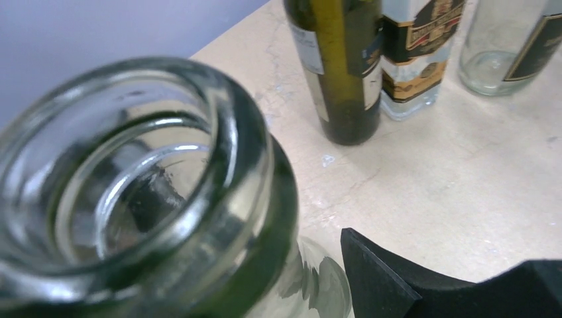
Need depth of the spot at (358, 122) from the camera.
31.1cm
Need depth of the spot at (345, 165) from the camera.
34.8cm
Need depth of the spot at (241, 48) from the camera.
49.7cm
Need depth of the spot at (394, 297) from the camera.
7.6cm
